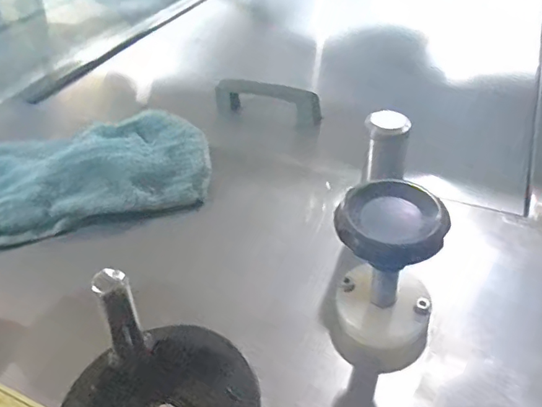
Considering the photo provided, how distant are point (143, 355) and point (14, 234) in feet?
0.897

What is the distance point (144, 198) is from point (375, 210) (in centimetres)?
25.2

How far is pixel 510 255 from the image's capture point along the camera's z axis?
0.452 metres

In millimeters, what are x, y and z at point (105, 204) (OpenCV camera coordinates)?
(-162, 0, 484)

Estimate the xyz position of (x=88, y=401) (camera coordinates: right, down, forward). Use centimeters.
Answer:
(-9.2, 9.9, 25.4)

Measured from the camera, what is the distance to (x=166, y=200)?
0.494 m

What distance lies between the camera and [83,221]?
1.585 feet

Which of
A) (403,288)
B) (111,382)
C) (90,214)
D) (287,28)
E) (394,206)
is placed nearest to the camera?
(111,382)

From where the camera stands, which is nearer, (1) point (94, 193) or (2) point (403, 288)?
(2) point (403, 288)

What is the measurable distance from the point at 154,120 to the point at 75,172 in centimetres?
9.7

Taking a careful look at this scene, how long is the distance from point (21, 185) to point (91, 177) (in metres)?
0.069

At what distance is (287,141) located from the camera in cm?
64.8

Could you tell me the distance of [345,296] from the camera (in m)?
0.390

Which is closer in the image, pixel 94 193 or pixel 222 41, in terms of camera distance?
pixel 94 193

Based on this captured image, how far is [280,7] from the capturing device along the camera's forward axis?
1295 mm

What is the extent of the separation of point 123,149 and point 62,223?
0.093m

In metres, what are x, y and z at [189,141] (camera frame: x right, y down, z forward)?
(-0.086, -0.066, 0.516)

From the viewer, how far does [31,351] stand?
0.412 m

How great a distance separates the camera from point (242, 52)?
1.382 m

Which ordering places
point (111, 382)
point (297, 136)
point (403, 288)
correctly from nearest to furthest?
point (111, 382)
point (403, 288)
point (297, 136)

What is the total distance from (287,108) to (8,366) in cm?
42.1

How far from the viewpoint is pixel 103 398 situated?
25.6cm

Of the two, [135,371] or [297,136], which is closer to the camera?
[135,371]
